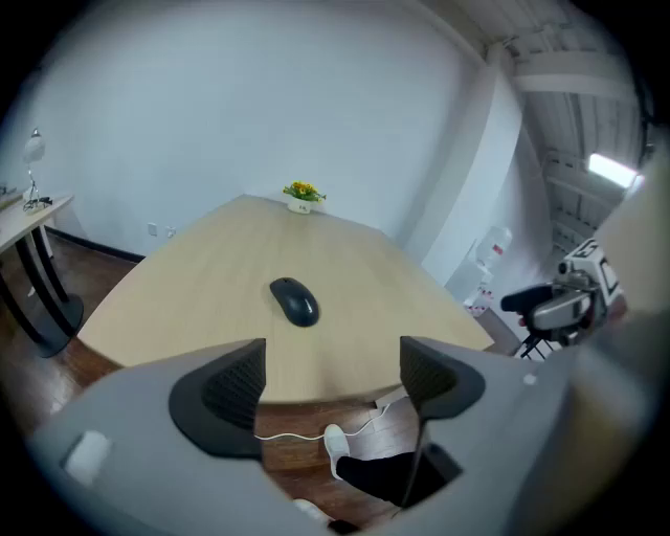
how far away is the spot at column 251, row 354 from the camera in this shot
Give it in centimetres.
I'd estimate 6.3 centimetres.
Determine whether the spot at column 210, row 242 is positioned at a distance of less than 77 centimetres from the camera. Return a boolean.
True
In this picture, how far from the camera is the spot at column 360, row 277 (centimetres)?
45.2 centimetres, roughly.
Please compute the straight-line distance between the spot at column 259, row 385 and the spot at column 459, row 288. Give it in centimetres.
They're about 188.7 centimetres apart.
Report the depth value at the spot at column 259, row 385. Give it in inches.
That's 2.6 inches.
